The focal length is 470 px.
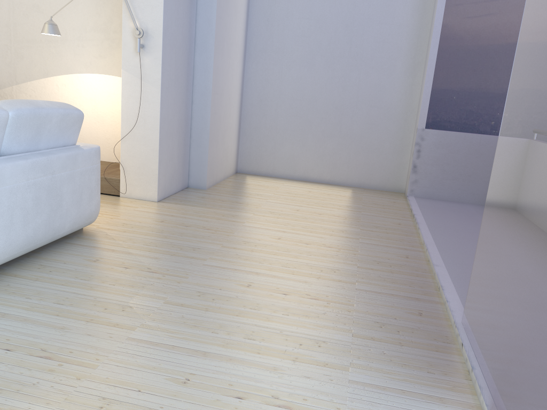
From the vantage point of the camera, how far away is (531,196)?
61.9 inches

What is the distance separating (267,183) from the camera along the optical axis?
5.35 m

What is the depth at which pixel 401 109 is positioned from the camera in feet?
17.6

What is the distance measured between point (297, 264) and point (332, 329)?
81cm

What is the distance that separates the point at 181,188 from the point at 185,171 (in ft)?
0.56

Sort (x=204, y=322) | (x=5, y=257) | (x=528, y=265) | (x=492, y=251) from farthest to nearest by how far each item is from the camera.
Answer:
(x=5, y=257)
(x=204, y=322)
(x=492, y=251)
(x=528, y=265)

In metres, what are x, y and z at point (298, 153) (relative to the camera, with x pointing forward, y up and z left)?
(5.69, 0.62, -0.30)

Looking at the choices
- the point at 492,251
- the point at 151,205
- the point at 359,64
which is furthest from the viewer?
the point at 359,64

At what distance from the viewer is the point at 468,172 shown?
504 centimetres

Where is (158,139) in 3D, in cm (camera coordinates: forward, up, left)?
(398, 55, 96)

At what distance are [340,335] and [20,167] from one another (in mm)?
1776

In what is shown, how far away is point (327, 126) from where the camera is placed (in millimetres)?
5549

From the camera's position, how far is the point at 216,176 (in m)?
5.06

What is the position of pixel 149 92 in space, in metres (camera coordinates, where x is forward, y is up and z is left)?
(3.91, 0.93, 1.02)

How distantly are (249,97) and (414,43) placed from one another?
1.96 metres

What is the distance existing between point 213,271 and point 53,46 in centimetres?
340

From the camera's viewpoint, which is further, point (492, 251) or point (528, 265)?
point (492, 251)

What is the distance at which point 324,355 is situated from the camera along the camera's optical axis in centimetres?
193

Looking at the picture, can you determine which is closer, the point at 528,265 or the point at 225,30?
the point at 528,265

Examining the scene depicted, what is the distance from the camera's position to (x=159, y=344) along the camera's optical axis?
1.91 metres

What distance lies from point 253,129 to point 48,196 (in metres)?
3.37

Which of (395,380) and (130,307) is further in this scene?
(130,307)

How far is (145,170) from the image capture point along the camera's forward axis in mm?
4062
